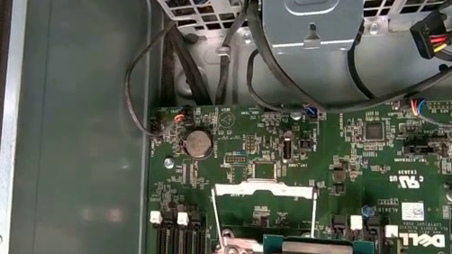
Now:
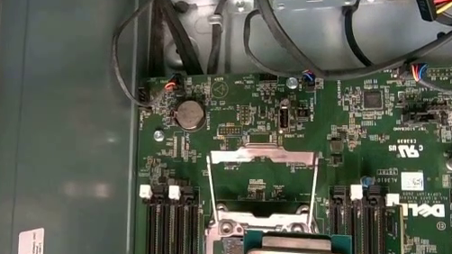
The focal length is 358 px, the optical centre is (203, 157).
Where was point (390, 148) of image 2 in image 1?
[391, 178]
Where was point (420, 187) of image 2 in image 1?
[421, 217]
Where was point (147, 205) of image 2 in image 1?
[157, 230]
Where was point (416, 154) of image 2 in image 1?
[416, 185]
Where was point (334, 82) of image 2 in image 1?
[336, 114]
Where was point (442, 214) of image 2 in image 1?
[442, 245]
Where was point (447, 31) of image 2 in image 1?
[448, 64]
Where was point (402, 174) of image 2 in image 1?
[403, 204]
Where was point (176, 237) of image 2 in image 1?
out of view
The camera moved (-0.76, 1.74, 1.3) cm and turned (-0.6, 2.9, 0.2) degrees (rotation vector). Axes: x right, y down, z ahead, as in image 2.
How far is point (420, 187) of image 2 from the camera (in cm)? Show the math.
Same point in image 1: (421, 217)
Lens distortion: small
With the camera's turn undone = (421, 217) rotated by (0.6, -2.9, -0.2) degrees = (397, 211)
Shift in y = 211 - 187 = 24 px
Pixels from centre = 211 - 157 = 54 px
Depth = (focal length * move down - pixels from centre * move ahead) / shift = (358 * 1.74 - 54 * 1.3) / 24 = (622.92 - 70.2) / 24 = 552.72 / 24 = 23.0 cm
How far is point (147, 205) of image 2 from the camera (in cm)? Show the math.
Same point in image 1: (157, 230)
Lens distortion: small
With the camera's turn undone = (157, 230) rotated by (0.6, -2.9, -0.2) degrees = (139, 227)
Shift in y = 227 - 205 = 22 px
Pixels from centre = 227 - 157 = 70 px
Depth = (focal length * move down - pixels from centre * move ahead) / shift = (358 * 1.74 - 70 * 1.3) / 22 = (622.92 - 91) / 22 = 531.92 / 22 = 24.2 cm
